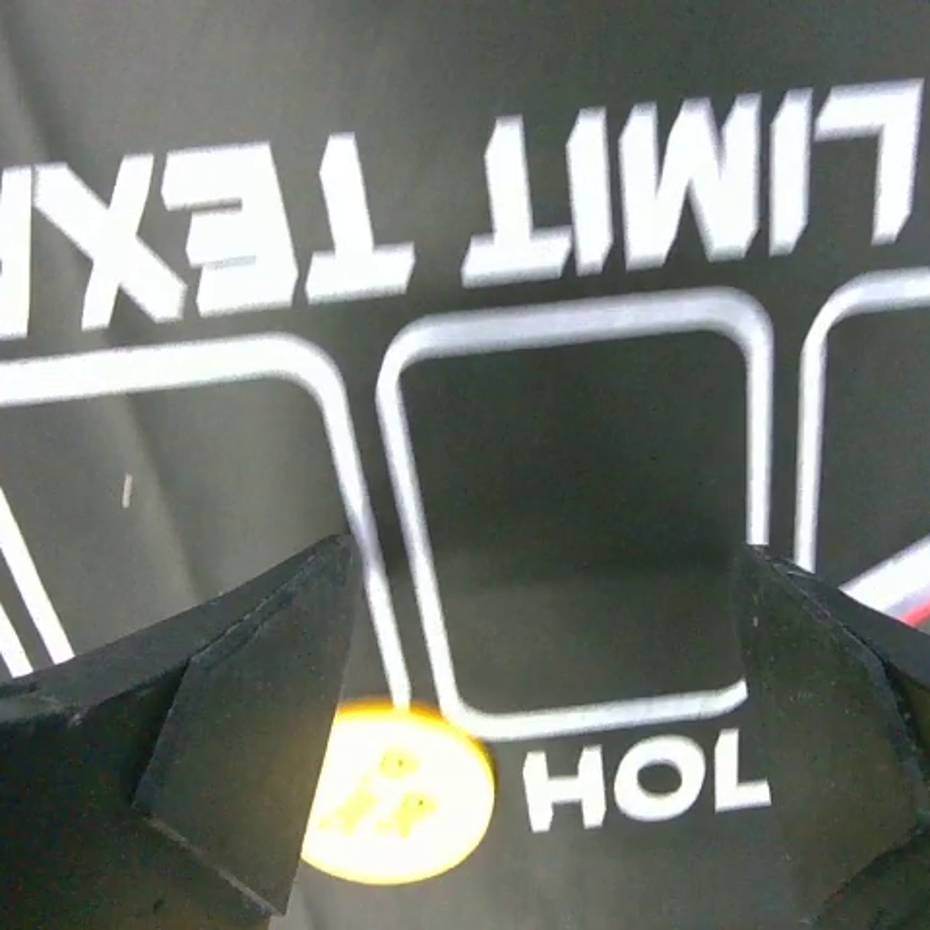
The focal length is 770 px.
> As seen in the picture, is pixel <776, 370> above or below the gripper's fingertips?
Above
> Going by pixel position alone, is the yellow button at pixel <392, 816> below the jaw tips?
Yep
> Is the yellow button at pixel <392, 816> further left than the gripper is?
Yep
